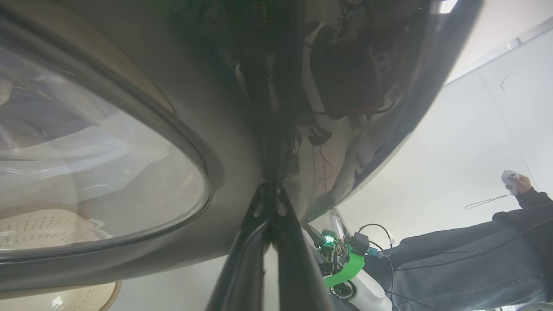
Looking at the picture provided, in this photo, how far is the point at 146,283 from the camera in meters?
0.504
